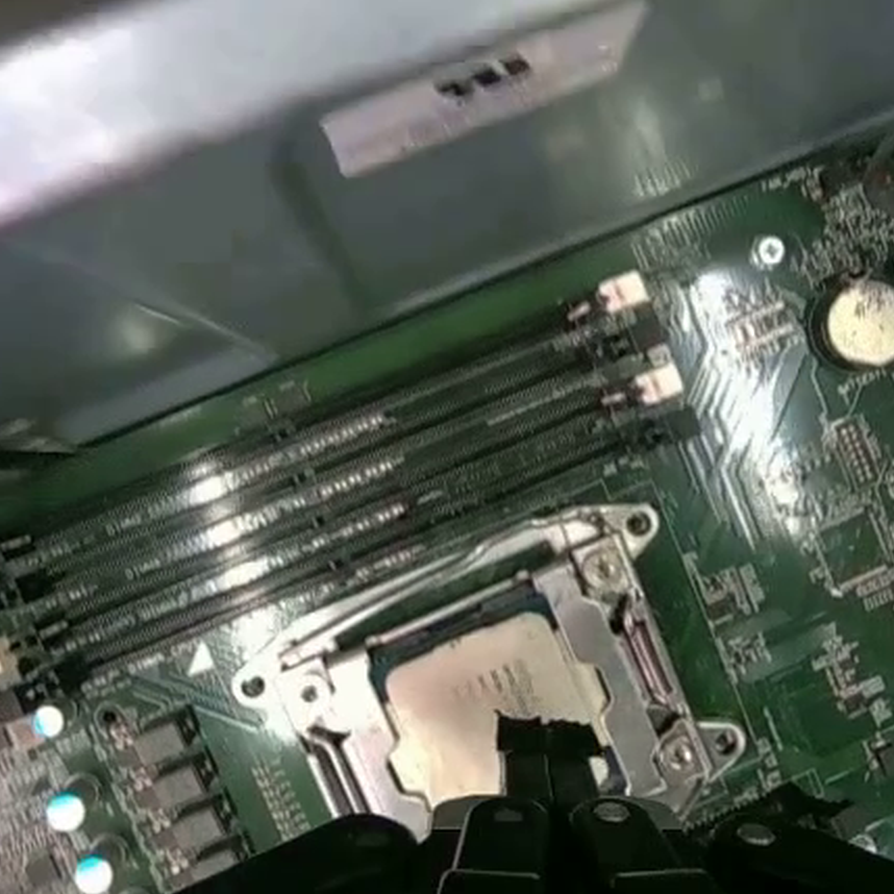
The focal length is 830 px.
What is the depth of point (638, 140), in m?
0.119
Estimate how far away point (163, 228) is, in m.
0.081
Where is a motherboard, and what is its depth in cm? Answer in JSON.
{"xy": [694, 490], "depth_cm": 19.3}
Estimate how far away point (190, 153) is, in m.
0.067
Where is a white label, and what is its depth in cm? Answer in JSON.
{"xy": [547, 65], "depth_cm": 7.7}
